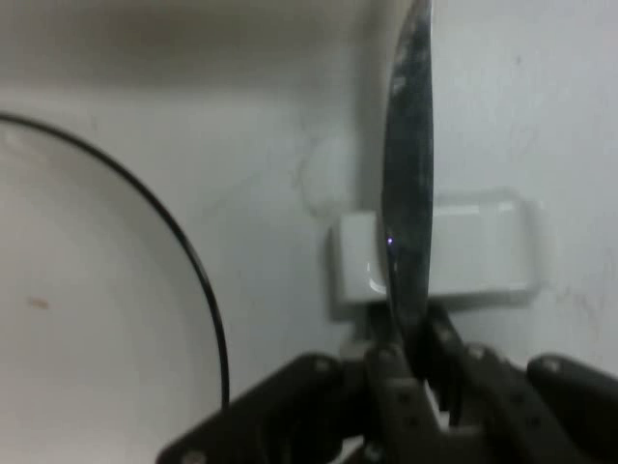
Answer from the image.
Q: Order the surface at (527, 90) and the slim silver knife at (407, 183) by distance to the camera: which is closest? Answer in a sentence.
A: The nearer one is the slim silver knife at (407, 183).
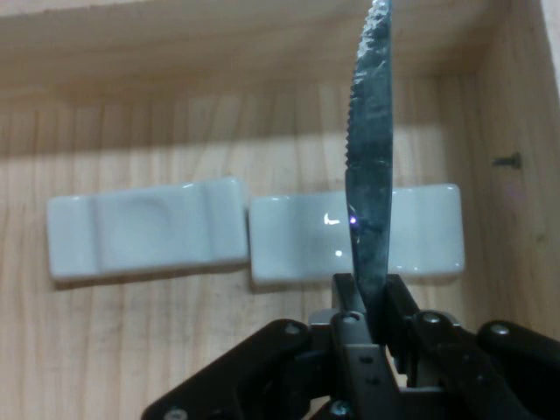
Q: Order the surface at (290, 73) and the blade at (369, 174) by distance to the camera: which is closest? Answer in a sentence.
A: The nearer one is the blade at (369, 174).
